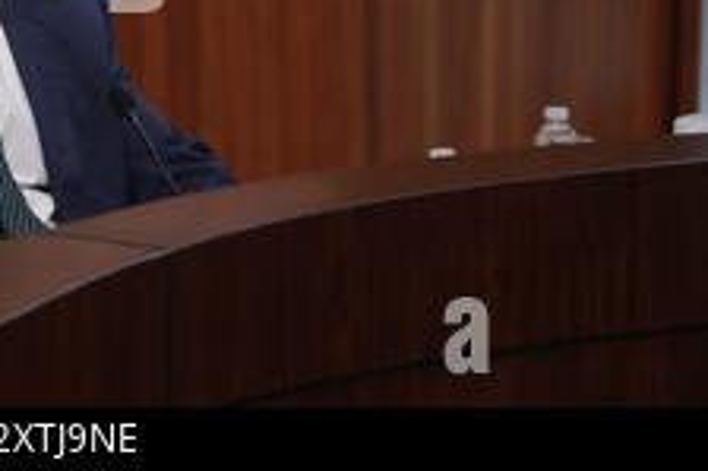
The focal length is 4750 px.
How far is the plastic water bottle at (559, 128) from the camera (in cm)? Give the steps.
Edge pixels: (533, 137), (592, 137)
True span ≈ 12.0 cm
Span in the image = 592 - 533 = 59 px
Depth = focal length · true span / span in the image = 4750 · 12.0 / 59 = 966.1 cm
